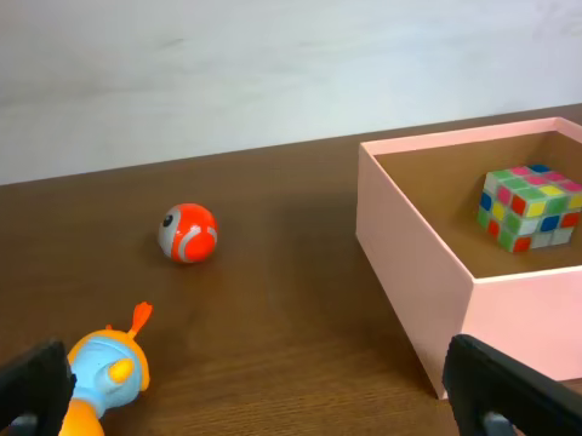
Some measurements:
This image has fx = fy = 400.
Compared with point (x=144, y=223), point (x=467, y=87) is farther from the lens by 7.0 in.
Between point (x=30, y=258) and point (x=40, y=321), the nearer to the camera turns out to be point (x=40, y=321).
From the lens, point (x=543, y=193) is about 13.9 in away.
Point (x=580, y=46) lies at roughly 25.2 in from the camera.
